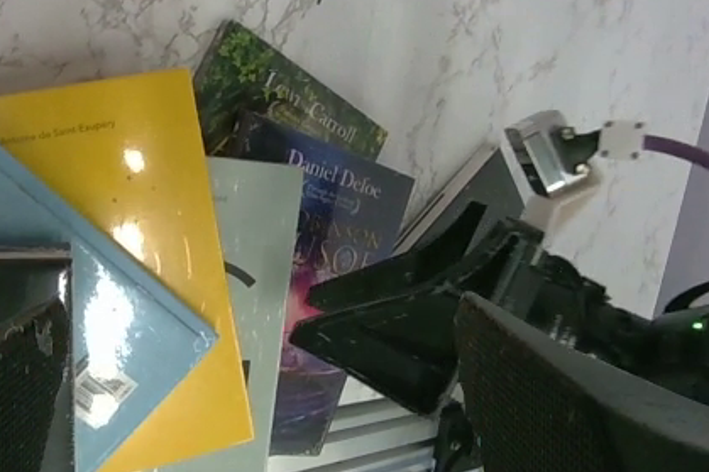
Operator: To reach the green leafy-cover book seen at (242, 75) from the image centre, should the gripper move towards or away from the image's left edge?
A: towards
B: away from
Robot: A: towards
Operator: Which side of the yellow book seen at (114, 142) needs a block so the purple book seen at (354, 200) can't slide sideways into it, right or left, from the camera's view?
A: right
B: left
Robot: A: right
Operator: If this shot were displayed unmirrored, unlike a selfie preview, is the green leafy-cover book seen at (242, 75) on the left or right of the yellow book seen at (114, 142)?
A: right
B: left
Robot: A: right
